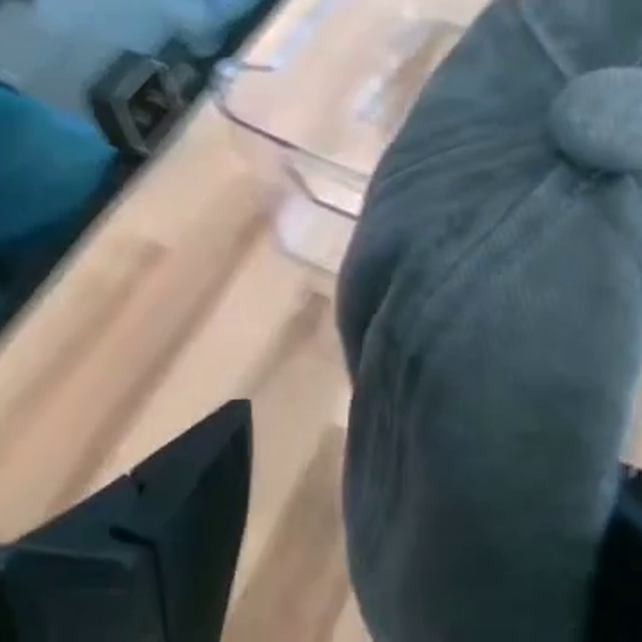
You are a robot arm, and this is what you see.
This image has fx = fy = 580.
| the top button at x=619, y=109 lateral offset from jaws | right 0.029 m |
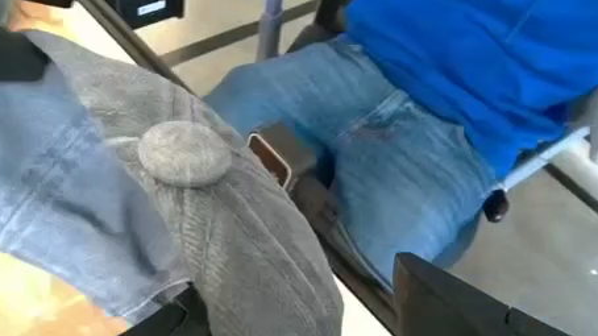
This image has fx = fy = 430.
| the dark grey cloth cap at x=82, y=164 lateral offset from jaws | left 0.075 m |
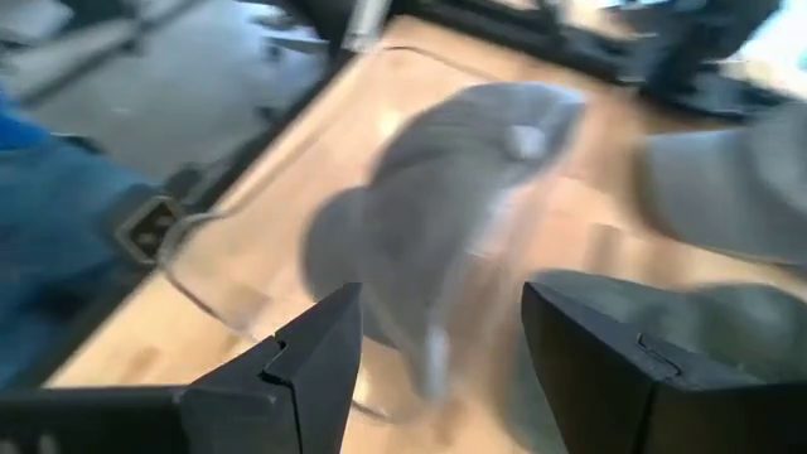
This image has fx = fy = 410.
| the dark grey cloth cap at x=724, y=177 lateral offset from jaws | right 0.281 m |
